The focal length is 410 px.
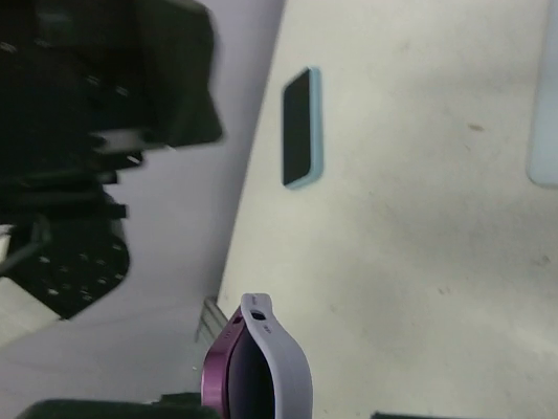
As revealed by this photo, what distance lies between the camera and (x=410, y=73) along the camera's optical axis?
1.086 ft

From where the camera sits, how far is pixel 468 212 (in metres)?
0.292

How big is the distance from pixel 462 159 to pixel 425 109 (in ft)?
0.174

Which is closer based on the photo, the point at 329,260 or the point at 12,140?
the point at 12,140

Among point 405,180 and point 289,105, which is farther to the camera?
point 289,105

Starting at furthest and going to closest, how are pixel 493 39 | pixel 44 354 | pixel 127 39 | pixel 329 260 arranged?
1. pixel 44 354
2. pixel 329 260
3. pixel 493 39
4. pixel 127 39

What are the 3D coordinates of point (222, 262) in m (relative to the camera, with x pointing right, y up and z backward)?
(-0.095, -0.089, -0.699)

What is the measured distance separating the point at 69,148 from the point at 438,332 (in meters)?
0.285

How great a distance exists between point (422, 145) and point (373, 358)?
201mm

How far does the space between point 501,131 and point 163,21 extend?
0.745ft

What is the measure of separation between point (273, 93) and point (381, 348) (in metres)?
0.321

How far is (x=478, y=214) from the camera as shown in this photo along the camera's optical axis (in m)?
0.285

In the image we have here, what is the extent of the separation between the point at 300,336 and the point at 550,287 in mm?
292

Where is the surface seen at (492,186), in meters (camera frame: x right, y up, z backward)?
(0.146, 0.015, -0.276)

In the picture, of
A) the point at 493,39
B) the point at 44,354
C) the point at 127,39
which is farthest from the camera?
the point at 44,354

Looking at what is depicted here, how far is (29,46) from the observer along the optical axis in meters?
0.148

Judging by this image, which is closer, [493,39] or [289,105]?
[493,39]

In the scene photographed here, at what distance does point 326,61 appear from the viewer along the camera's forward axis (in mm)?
423

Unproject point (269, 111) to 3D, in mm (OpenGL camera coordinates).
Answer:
(-11, 124, -522)

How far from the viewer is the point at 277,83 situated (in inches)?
19.77

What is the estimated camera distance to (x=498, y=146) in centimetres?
27.1

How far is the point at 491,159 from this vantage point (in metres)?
0.276

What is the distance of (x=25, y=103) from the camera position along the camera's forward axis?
0.502 ft
